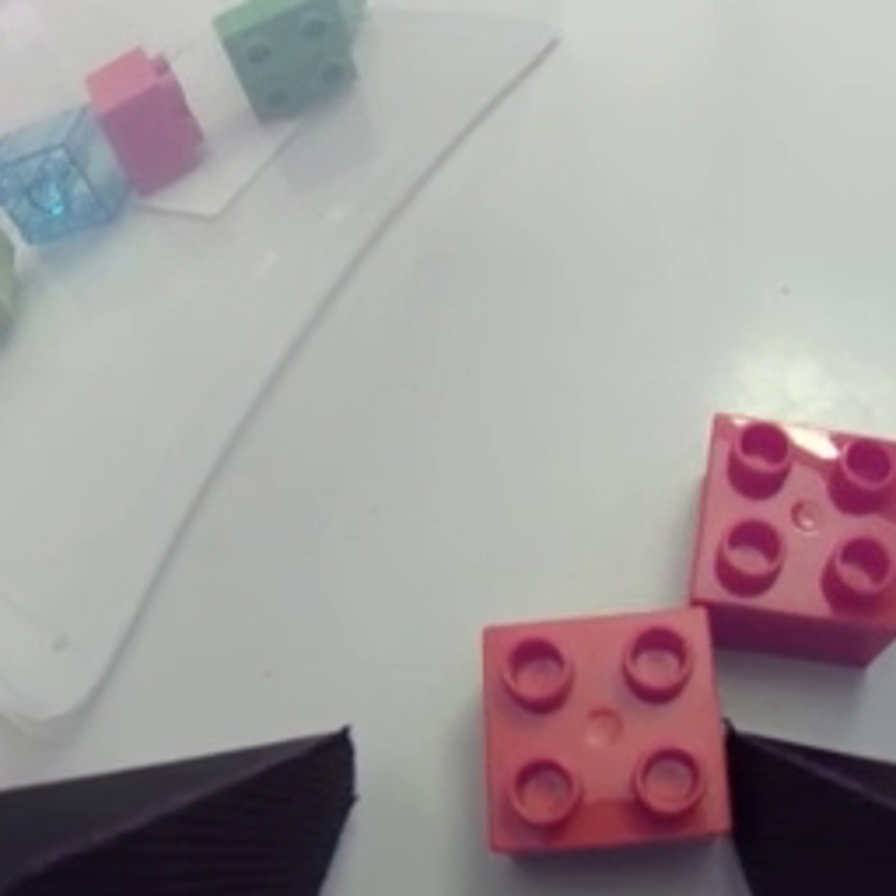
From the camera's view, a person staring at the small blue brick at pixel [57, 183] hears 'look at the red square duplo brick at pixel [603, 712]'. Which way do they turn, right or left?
right

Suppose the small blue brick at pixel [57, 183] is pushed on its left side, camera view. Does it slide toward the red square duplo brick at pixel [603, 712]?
yes

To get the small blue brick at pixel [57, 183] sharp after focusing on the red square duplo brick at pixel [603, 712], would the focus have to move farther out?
yes

